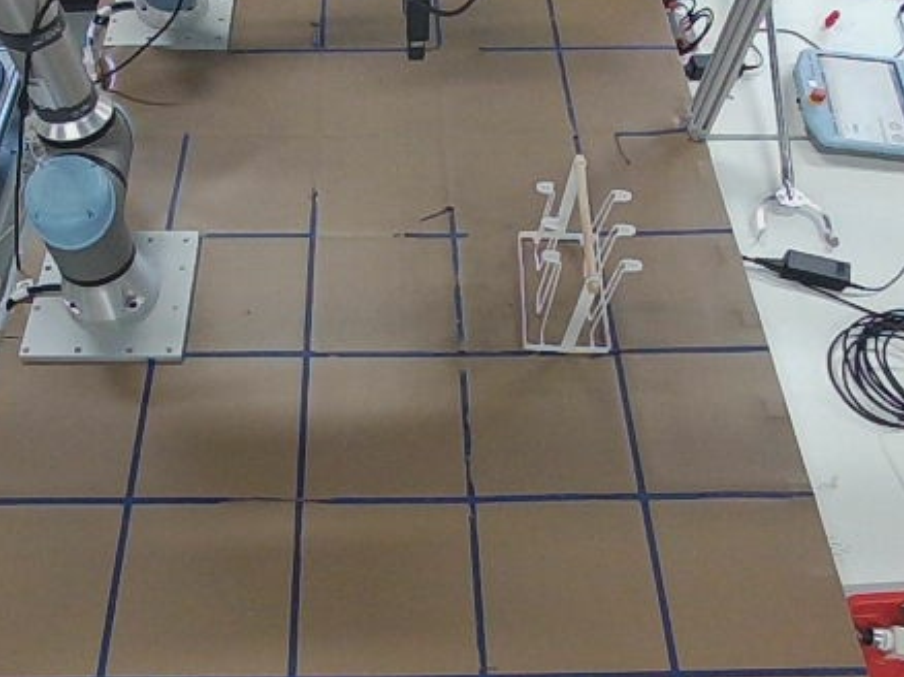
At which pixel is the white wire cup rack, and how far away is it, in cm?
(566, 285), 123.4 cm
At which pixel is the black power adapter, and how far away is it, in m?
(803, 265), 1.336 m
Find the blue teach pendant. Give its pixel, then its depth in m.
(853, 104), 1.515 m
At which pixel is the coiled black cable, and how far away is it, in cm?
(896, 368), 123.7 cm
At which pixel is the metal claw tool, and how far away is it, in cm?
(787, 197), 140.9 cm
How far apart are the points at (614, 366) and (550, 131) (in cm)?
51.5
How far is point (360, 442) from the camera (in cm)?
110.6
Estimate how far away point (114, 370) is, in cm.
117.1
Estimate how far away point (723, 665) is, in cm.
95.1
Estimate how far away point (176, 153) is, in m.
1.396
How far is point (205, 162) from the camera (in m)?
1.389
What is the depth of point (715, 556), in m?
1.016
